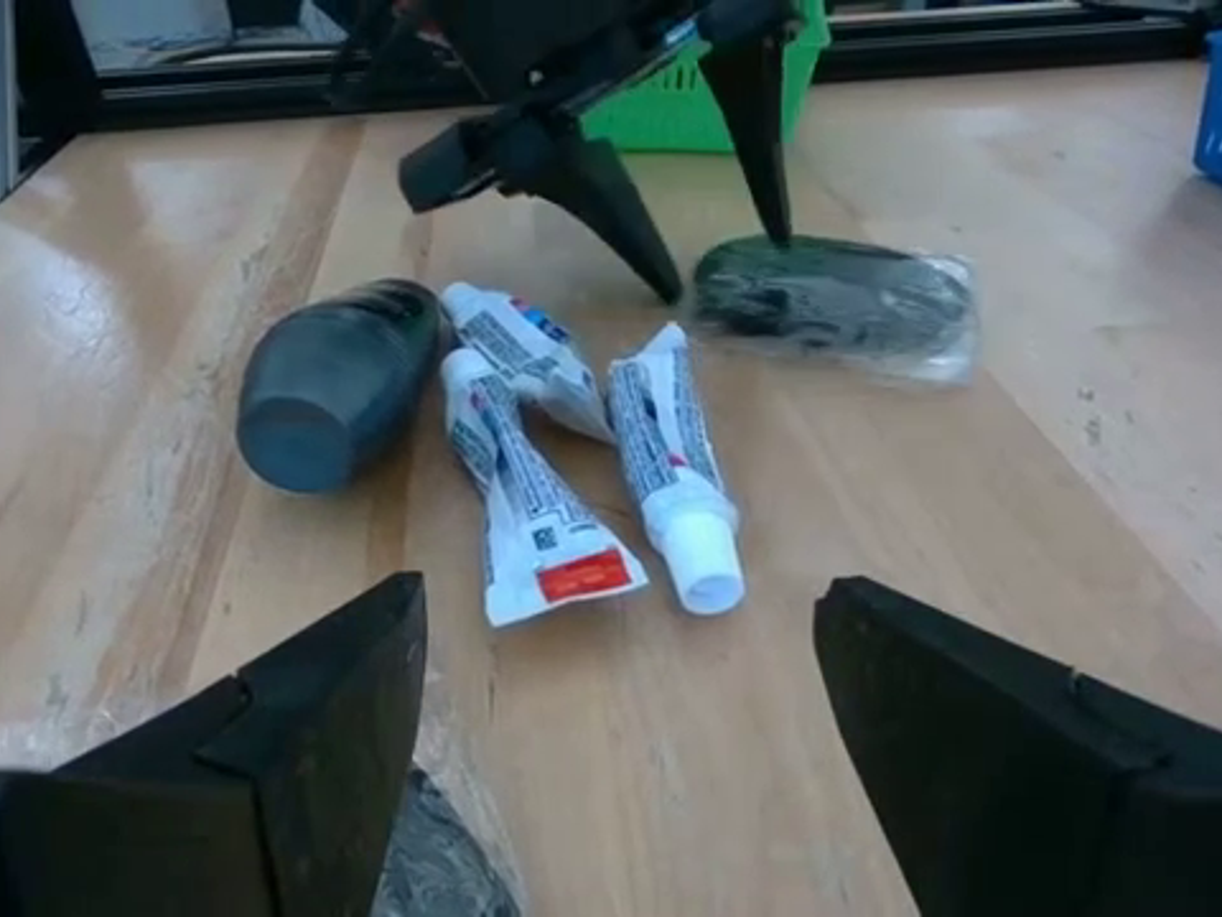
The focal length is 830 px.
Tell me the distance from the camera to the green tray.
41.1 cm.

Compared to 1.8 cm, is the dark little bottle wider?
Yes.

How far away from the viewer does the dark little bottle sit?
21.4 cm.

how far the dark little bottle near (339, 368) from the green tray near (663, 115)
27.2 cm.

